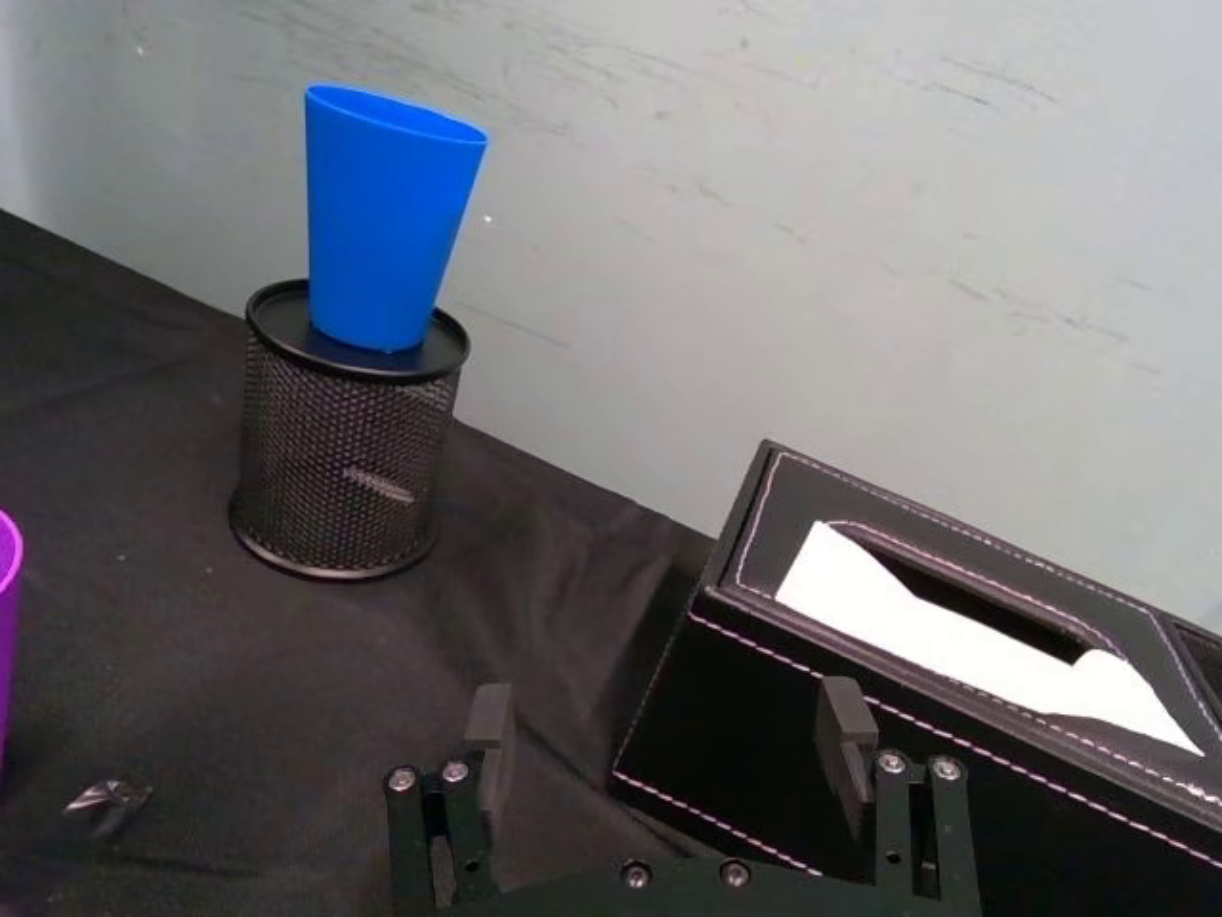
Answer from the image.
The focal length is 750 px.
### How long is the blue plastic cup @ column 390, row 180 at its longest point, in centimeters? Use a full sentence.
The estimated length of the blue plastic cup @ column 390, row 180 is 9.4 cm.

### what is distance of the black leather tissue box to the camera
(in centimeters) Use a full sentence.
The image puts the black leather tissue box at a depth of 20.4 cm.

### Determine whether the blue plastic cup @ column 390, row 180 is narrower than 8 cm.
Yep

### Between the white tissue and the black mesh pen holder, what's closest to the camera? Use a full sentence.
Between the white tissue and the black mesh pen holder, the one closer to the camera is the white tissue.

